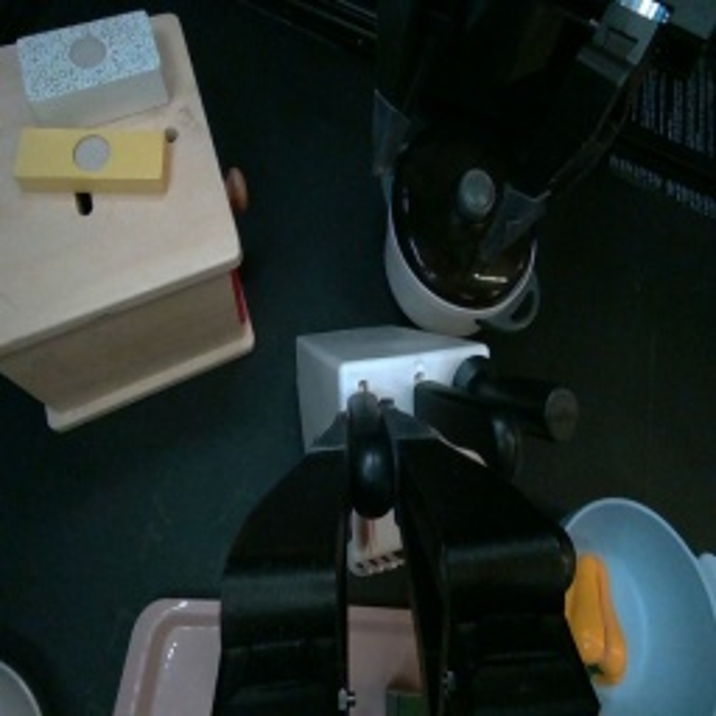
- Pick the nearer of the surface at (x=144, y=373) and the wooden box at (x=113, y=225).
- The wooden box at (x=113, y=225).
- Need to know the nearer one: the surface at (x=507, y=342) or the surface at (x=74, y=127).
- The surface at (x=74, y=127).
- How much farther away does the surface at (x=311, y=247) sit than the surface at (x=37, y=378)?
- 11.9 cm.
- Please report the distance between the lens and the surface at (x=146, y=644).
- 27.2 cm.
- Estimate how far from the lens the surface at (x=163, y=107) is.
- 26.4 cm.
